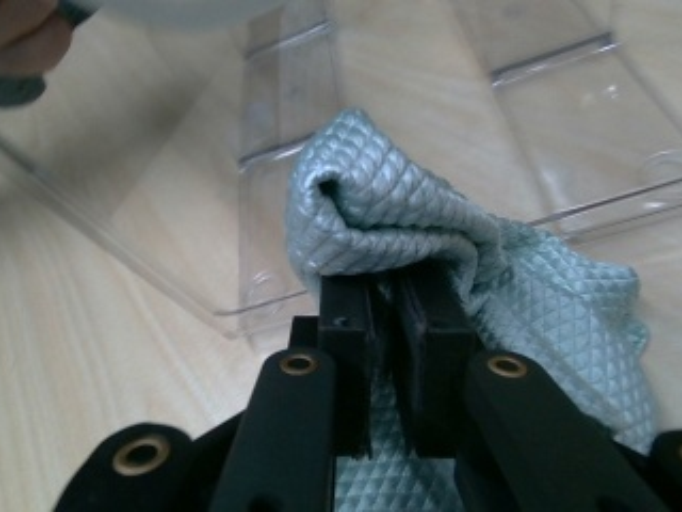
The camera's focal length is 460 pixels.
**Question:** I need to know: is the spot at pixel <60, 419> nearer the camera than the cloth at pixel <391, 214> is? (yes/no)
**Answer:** No

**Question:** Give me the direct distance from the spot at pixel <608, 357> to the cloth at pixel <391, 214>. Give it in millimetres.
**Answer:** 47

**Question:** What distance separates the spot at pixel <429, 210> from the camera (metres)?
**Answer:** 0.085

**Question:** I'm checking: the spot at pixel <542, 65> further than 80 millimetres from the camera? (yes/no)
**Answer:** Yes

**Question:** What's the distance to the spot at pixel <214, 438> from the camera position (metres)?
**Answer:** 0.063

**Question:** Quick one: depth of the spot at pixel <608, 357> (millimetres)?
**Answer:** 85

